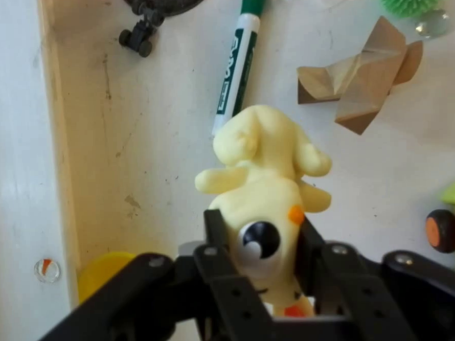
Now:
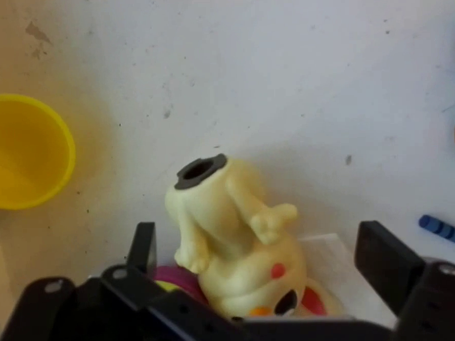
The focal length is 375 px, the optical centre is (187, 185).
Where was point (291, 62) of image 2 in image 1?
hidden
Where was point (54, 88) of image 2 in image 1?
[140, 238]
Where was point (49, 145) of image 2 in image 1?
hidden
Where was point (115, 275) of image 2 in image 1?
on the gripper
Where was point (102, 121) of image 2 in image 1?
hidden
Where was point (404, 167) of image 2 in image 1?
hidden
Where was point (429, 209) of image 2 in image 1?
hidden
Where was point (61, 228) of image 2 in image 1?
hidden
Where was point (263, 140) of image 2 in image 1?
hidden
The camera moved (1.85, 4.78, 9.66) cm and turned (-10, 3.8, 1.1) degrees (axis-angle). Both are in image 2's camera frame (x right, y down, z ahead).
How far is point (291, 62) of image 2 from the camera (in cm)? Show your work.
Same point in image 1: hidden, so can't triangulate
Estimated depth ≈ 20.2 cm
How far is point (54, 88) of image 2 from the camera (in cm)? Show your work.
Same point in image 1: (140, 238)
Lens distortion: small
Corrected for the turn = (140, 238) rotated by (10, -3.8, -1.1) degrees = (115, 174)
Disparity in y = 174 - 88 = 86 px
Pixels from centre = 174 - 185 = -11 px
Depth = (focal length × move down - pixels from centre × move ahead) / disparity = (375 × 4.78 - (-11) × 9.66) / 86 = (1792.5 - (-106.26)) / 86 = 1898.76 / 86 = 22.1 cm
